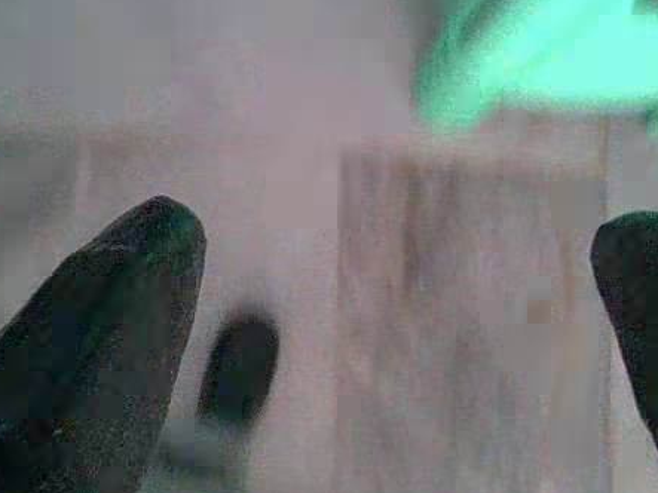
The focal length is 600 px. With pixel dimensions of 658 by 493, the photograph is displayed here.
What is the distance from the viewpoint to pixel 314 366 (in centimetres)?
66.9

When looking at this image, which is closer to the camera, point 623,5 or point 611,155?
point 623,5

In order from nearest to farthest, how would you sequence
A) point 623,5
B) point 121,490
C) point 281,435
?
point 121,490 → point 623,5 → point 281,435

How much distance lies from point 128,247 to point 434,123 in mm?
625

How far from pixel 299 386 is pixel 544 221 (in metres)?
0.332

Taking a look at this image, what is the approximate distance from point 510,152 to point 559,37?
0.269 meters

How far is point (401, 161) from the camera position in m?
0.673

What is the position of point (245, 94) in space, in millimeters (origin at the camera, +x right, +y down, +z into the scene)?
(-93, -172, 671)

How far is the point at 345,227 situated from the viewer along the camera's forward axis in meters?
0.672

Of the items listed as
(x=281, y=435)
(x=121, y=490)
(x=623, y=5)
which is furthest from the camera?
(x=281, y=435)

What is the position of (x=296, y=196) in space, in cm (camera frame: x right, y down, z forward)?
(-3.6, -5.6, 67.0)

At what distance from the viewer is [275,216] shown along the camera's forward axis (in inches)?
26.37

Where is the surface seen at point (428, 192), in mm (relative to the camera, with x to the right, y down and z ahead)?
(113, -62, 674)

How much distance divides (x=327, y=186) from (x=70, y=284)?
23.65 inches

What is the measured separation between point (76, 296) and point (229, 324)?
59.9 cm

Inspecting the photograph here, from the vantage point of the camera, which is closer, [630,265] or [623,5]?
[630,265]

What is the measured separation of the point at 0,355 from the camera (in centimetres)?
6.7

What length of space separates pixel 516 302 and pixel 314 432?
266 millimetres

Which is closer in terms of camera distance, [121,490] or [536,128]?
[121,490]

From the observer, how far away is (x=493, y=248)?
676 mm

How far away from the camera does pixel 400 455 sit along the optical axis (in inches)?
26.43

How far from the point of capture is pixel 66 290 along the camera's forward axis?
0.074 metres

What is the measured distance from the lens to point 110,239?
87mm
